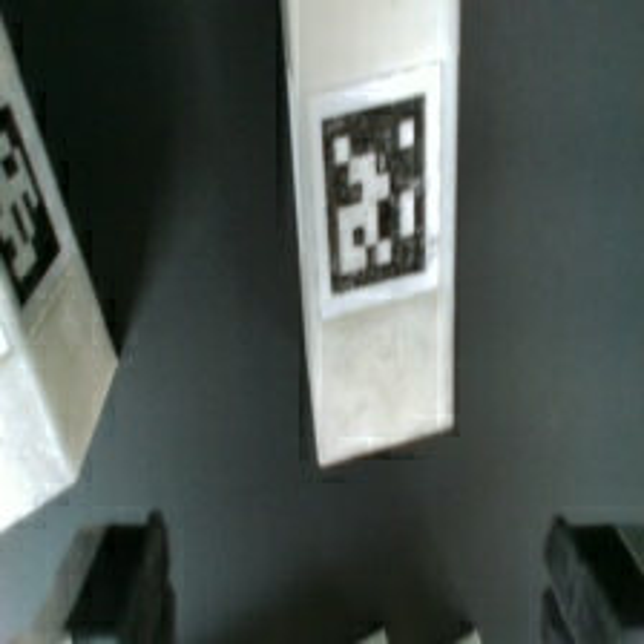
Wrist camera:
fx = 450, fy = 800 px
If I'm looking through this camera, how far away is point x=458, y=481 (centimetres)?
14.3 cm.
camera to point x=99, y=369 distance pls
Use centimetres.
10.9 cm.
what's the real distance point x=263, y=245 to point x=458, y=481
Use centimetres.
7.4 cm.
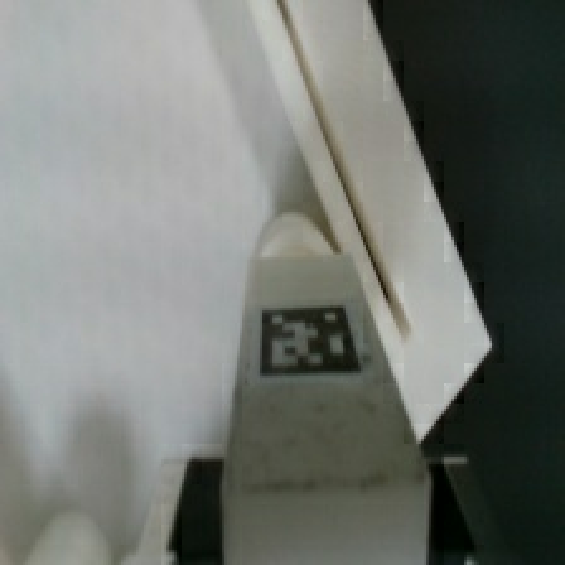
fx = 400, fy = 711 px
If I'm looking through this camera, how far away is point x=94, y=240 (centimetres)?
15.4 cm.
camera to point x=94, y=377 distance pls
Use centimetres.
15.9 cm.
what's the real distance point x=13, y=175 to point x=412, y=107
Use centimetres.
15.2 cm.
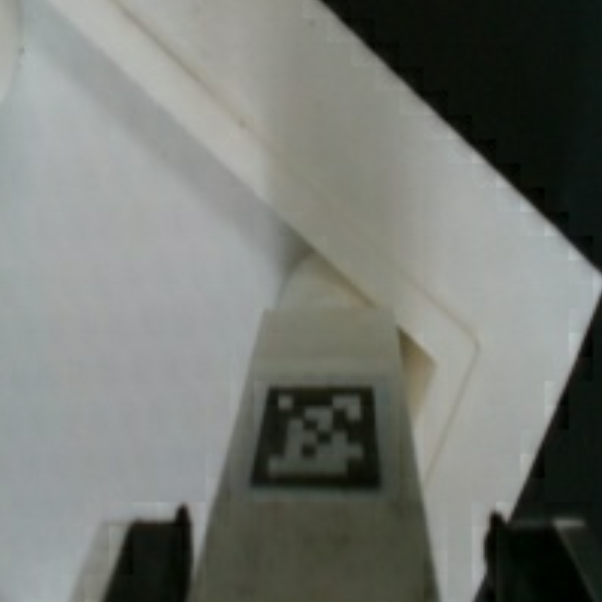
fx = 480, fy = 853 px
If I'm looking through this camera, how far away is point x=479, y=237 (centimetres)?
10.9 cm.
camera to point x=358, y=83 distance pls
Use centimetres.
10.4 cm.
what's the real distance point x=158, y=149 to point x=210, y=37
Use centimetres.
3.8 cm.
